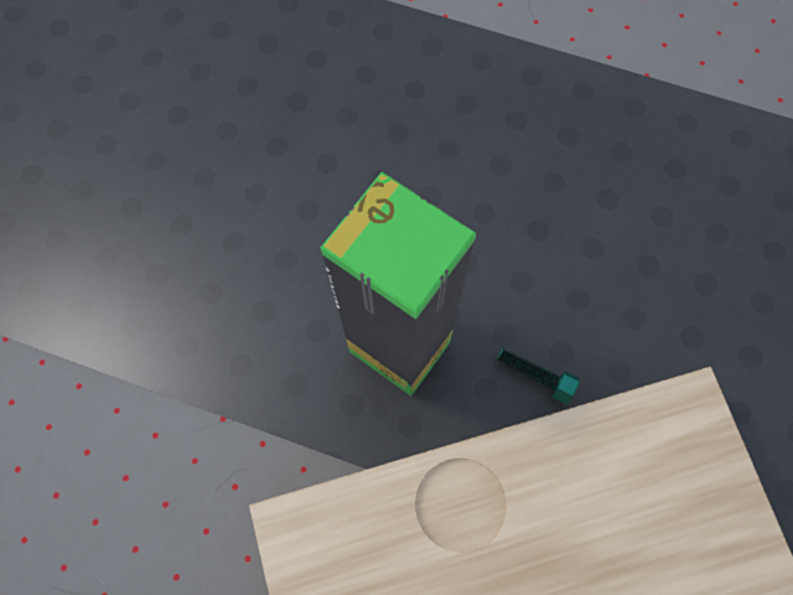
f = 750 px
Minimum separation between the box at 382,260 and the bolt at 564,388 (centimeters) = 2.4 centimeters
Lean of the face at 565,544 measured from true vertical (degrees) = 90°
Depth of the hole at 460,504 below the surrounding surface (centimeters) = 0.4 centimeters
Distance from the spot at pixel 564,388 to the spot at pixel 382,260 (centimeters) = 15.0 centimeters
